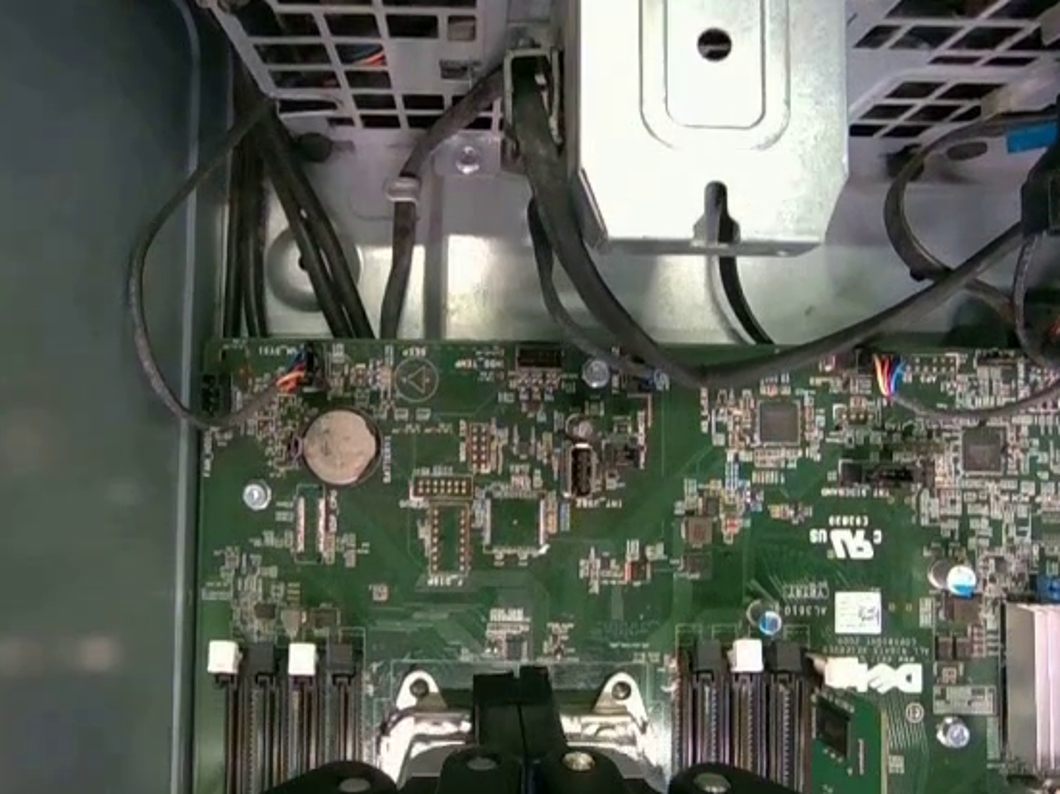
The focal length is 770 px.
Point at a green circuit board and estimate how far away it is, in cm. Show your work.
Location: (462, 510)
Opposite edges: (199, 573), (1002, 603)
Apparent size = √((1002 - 199)² + (603 - 573)²) = 804 px
Real size ≈ 22.5 cm
Distance = focal length · real size / apparent size = 770 · 22.5 / 804 = 21.5 cm
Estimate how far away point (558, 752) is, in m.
0.113
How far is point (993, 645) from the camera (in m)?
0.212
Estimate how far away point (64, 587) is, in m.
0.148
